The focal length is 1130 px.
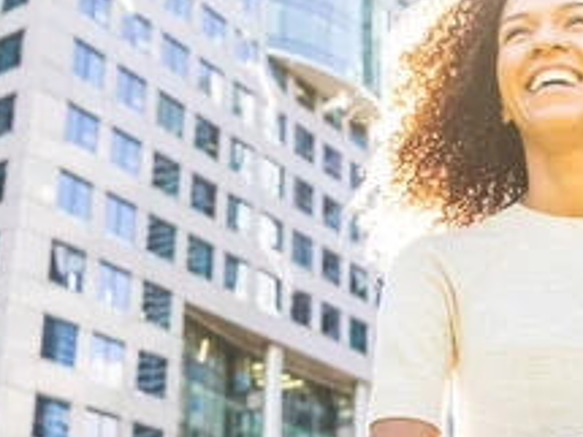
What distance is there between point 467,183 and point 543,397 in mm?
954

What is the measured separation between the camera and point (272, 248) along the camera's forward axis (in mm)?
48731

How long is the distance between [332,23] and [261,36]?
4.32 m

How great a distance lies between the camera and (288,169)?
51.6 m

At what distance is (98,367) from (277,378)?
998cm

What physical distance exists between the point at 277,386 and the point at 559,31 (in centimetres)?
4437

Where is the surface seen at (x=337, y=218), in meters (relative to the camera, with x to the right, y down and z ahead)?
(2.20, 0.01, 53.19)

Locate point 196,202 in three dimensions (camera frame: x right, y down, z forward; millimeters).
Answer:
(-3771, -638, 45483)

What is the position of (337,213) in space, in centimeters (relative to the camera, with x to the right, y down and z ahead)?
(223, -25, 5395)

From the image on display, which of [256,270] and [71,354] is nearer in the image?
[71,354]

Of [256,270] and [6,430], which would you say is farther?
[256,270]

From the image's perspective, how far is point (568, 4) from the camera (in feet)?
8.67

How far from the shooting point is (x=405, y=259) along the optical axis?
244cm

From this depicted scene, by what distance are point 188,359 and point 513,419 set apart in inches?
1642

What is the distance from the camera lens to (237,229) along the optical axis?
47.0 m

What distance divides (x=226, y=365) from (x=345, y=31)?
19.0 meters

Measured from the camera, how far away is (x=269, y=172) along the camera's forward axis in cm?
5040

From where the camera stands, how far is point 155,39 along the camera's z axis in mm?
46057

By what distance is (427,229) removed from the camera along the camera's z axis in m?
3.05

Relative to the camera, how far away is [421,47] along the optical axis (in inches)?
125
